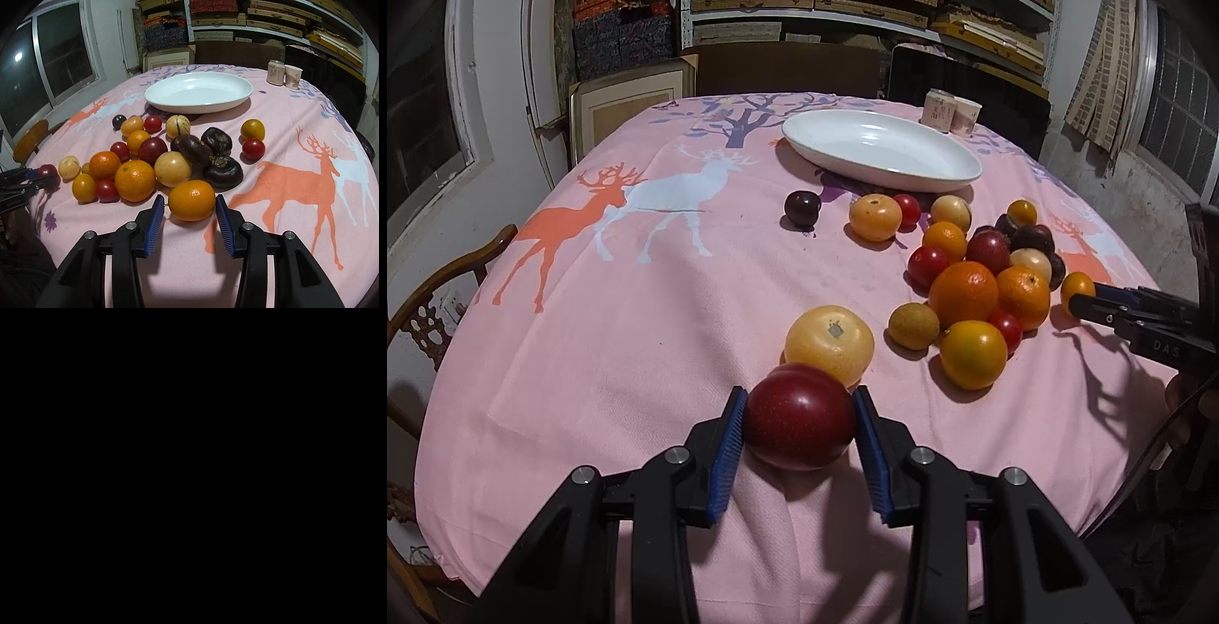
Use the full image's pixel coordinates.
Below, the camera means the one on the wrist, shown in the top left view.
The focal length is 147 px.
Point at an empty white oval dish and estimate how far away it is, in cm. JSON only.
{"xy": [199, 91], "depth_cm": 34.5}
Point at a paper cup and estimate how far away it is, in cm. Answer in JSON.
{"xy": [293, 76], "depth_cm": 34.9}
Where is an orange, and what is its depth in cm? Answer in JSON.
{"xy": [191, 200], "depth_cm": 11.1}
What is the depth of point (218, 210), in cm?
10.7
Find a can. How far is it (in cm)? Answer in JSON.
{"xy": [275, 72], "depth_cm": 36.9}
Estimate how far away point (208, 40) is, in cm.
106.1
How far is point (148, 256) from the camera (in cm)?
6.2
